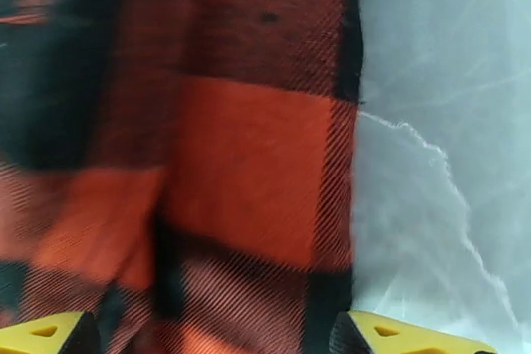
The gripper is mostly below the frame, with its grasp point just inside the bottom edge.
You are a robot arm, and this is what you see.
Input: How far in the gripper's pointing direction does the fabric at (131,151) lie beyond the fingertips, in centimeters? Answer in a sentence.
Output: The along-axis distance from the fingertips to the fabric at (131,151) works out to 3.1 cm.
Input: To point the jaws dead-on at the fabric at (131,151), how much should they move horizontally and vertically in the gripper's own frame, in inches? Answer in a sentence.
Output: To center the fabric at (131,151) on the tool axis, the gripper moves 0.9 in left and 1.3 in up.
